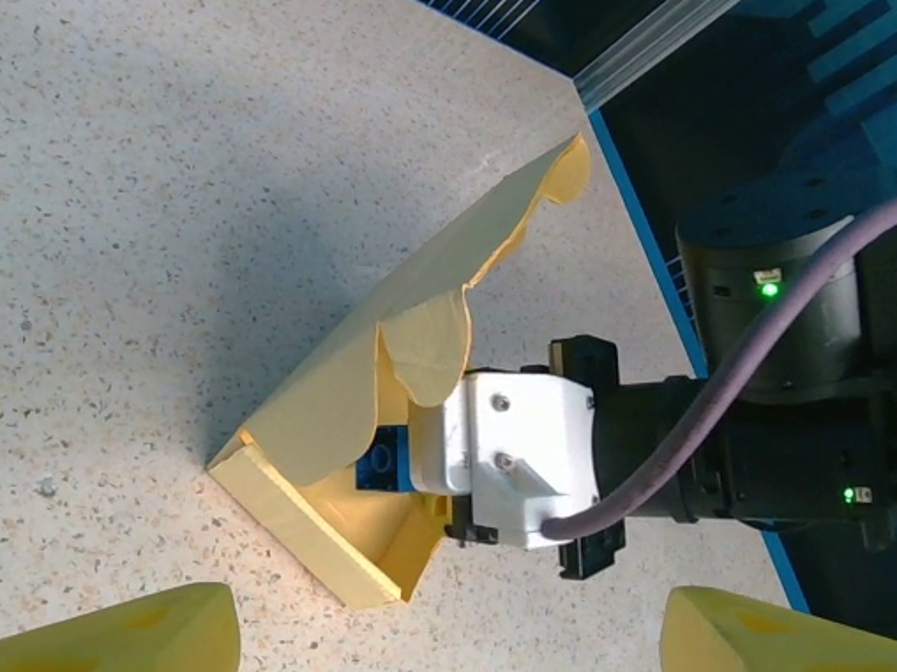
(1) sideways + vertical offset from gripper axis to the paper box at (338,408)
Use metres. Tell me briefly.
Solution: Shift 0.041 m left and 0.054 m down.
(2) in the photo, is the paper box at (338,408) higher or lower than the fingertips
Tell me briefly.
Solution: In the photo, the paper box at (338,408) appears higher than the fingertips.
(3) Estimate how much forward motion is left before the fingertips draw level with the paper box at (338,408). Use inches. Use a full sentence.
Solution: The forward offset of the paper box at (338,408) from the gripper's fingertips along the approach axis is 5.8 in.
